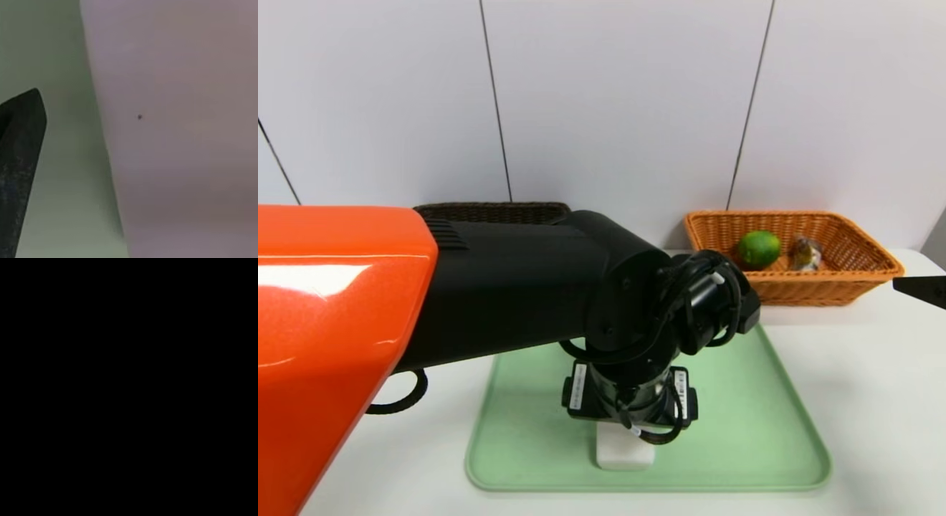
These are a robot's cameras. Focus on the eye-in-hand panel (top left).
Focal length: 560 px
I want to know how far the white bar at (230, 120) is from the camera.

11.7 centimetres

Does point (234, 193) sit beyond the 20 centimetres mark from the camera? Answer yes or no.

No

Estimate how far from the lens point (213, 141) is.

11.9 centimetres

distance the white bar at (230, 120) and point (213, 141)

0.6 centimetres

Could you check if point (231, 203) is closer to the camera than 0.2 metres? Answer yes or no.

Yes

